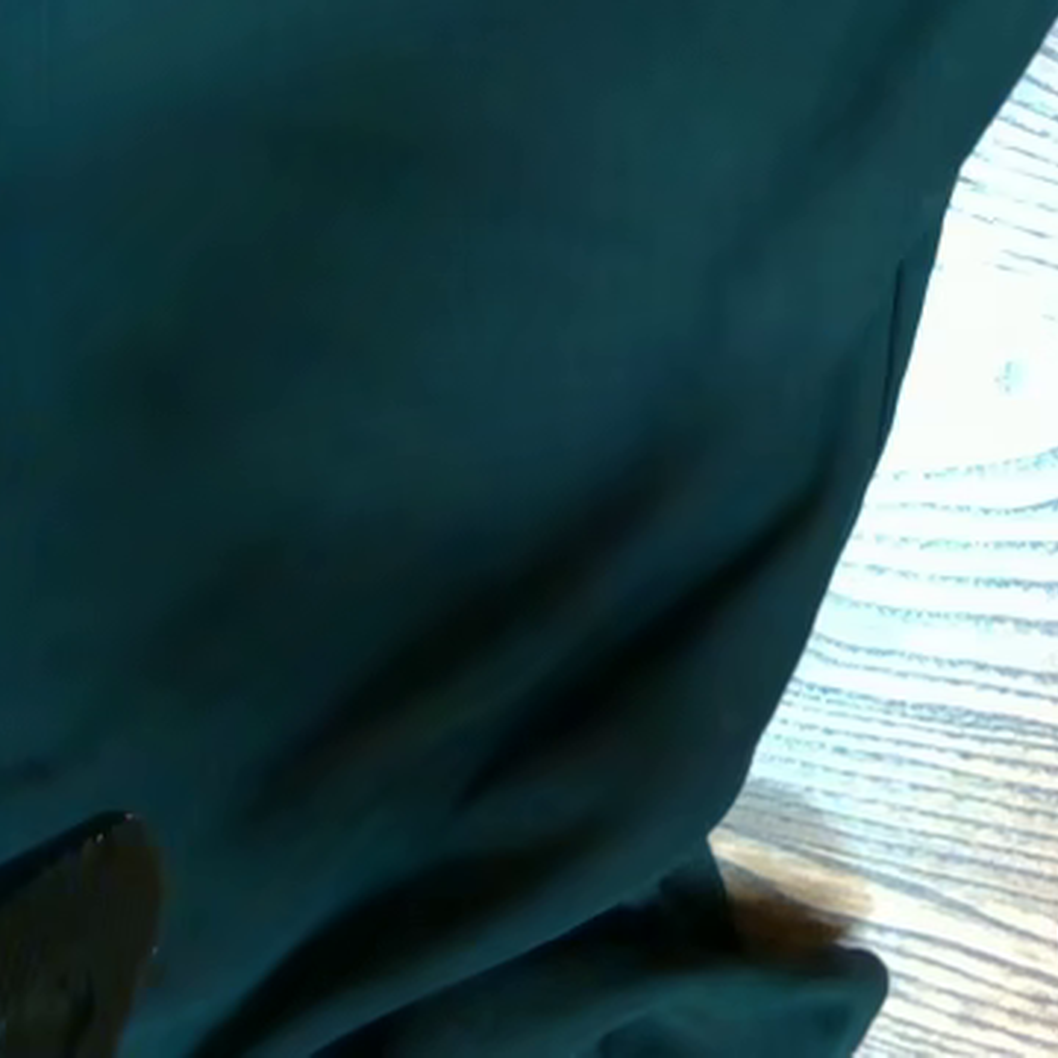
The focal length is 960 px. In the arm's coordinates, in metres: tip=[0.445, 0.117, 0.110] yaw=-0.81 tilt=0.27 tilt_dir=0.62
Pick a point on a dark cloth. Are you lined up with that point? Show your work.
Dark cloth: pixel (274, 454)
Going straight down, the gripper lands at: (595, 596)
Error right in the picture ≈ -0.064 m
Error up in the picture ≈ 0.030 m
Picture right, in the arm's axes = (cos(yaw), sin(yaw)) = (cos(-0.81), sin(-0.81)) = (0.689, -0.724)
Picture up, in the arm's axes = (-sin(yaw), cos(yaw)) = (0.724, 0.689)
Move = error right × picture right + error up × picture up = -0.064 × (0.689, -0.724) + 0.030 × (0.724, 0.689) = (-0.022, 0.067) m
Goal = tip + move = (0.445, 0.117) + (-0.022, 0.067) = (0.423, 0.184) m
Distance to move = √((-0.022)² + 0.067²) = 0.071 m
Lined up (within 0.02 m)? 0.071 ≥ 0.02, so no
